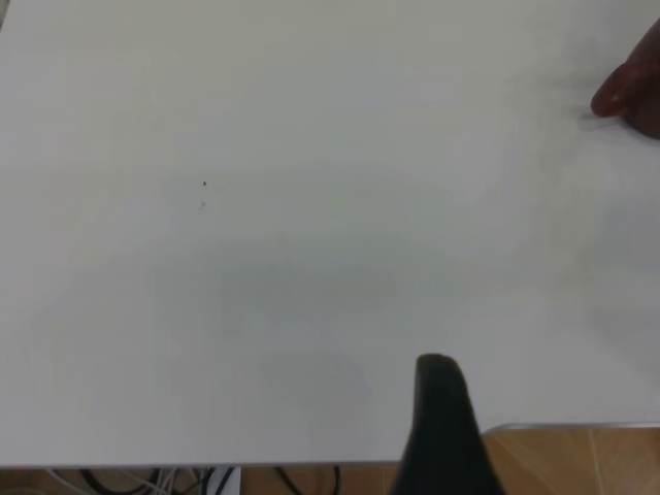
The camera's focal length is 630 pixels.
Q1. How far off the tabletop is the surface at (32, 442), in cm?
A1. ~0.0 cm

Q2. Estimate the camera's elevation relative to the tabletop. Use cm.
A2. ~46.5 cm

